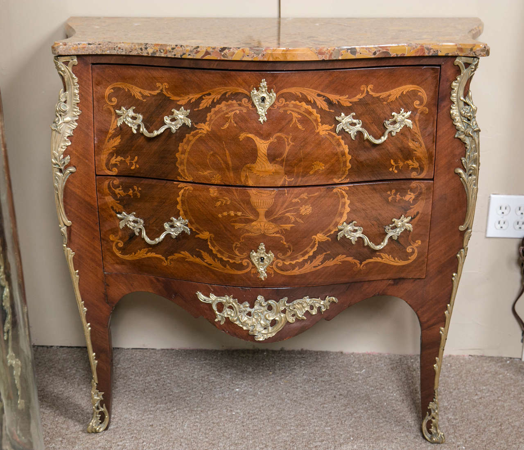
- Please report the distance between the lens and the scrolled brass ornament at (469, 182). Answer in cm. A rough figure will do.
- It's roughly 188 centimetres from the lens.
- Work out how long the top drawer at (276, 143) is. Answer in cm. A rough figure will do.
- Best guess, 71 centimetres.
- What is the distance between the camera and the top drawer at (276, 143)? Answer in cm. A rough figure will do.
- About 181 centimetres.
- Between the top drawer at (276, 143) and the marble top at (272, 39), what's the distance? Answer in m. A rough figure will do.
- I get 0.22 metres.
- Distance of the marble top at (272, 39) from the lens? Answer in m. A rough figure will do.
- Roughly 1.83 metres from the viewpoint.
